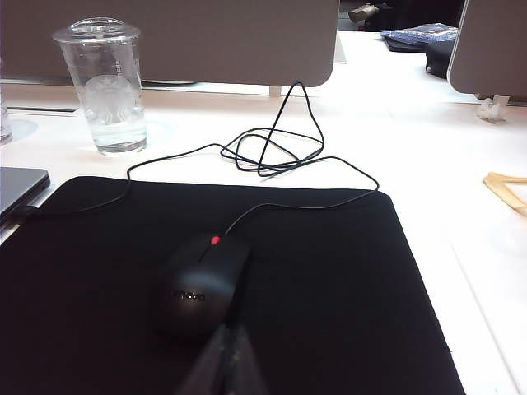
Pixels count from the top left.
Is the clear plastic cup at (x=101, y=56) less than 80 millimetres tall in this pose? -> No
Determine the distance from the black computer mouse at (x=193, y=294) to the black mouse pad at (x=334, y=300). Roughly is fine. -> Looks like 105 millimetres.
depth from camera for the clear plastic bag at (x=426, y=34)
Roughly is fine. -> Roughly 1044 millimetres.
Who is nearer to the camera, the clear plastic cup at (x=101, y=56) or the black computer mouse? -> That's the black computer mouse.
